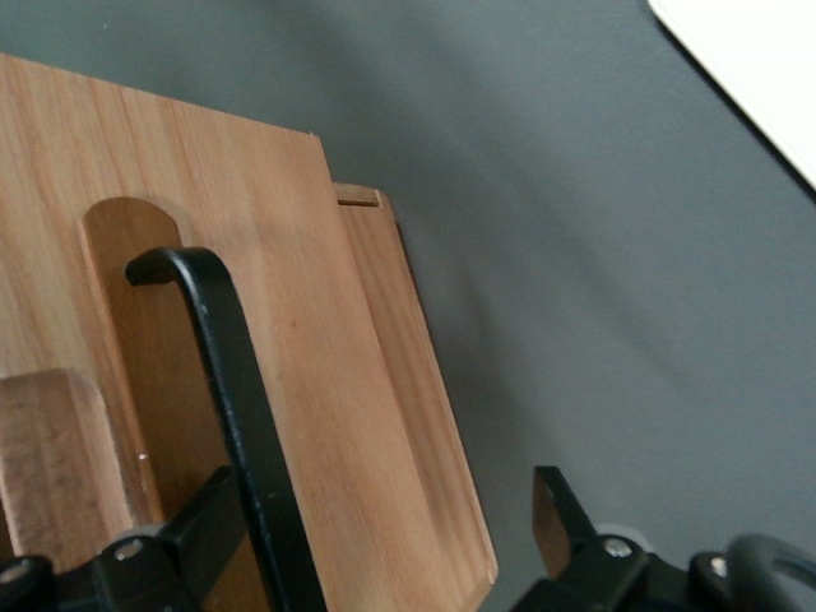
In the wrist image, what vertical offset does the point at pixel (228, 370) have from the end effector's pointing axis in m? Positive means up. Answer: +0.04
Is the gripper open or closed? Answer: The gripper looks open, with a wide gap between its two sides.
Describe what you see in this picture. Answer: A light wooden object with a curved black bar in front of it sits against a plain grey surface, with black gripper parts along the bottom edge and a white object in the top right corner.
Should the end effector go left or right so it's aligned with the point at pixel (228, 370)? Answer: left
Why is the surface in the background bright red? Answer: It isn't red; it's grey.
